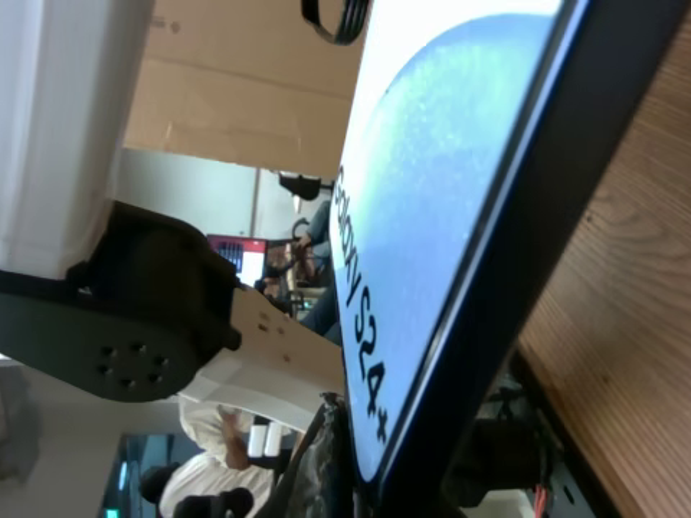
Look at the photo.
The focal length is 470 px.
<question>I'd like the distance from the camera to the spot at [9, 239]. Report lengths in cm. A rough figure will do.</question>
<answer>20 centimetres</answer>
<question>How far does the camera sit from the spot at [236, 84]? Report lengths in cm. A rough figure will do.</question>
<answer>94 centimetres</answer>
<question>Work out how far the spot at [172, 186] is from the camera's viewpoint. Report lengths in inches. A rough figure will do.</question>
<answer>166 inches</answer>
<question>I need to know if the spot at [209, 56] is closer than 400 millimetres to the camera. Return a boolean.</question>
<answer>false</answer>
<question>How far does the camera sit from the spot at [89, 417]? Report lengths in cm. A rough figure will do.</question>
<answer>513 centimetres</answer>
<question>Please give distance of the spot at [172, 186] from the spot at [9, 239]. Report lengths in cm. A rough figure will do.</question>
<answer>429 centimetres</answer>
